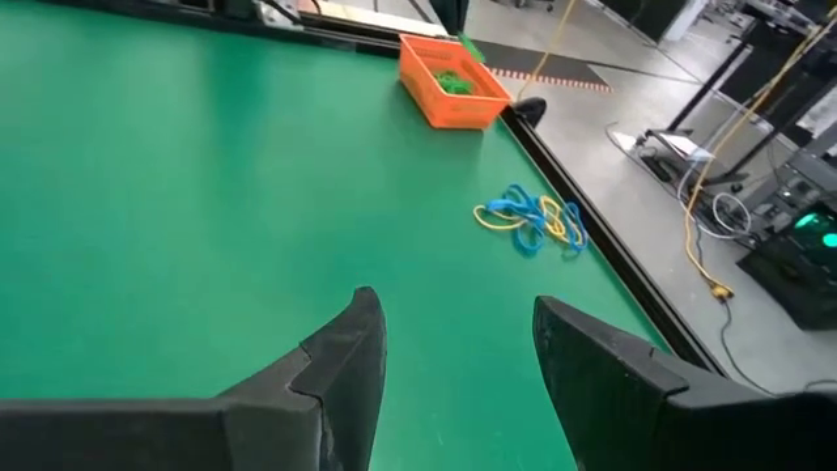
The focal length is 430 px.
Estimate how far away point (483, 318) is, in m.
0.37
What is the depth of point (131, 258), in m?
0.30
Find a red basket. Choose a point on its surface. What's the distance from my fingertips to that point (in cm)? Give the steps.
Where the fingertips would meet: at (466, 308), depth ~ 10.9 cm
Red basket: at (454, 111), depth ~ 53.9 cm
Ahead = object depth - fingertip depth = 53.9 - 10.9 = 43.0 cm
Right of the fingertips ~ 2.7 cm
Down from the fingertips ~ -17.5 cm
Straight-line distance = sqrt(ahead**2 + right**2 + down**2) = sqrt(43.0**2 + 2.7**2 + (-17.5)**2) = 46.5 cm
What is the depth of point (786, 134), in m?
2.72
